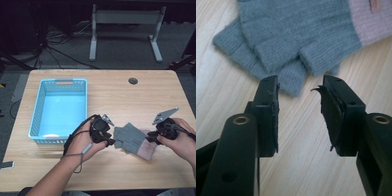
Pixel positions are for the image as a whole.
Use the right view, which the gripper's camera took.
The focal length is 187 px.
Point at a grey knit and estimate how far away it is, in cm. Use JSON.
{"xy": [300, 27], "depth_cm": 18.3}
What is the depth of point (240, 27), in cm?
17.6
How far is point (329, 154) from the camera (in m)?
0.17
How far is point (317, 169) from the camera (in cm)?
16.1
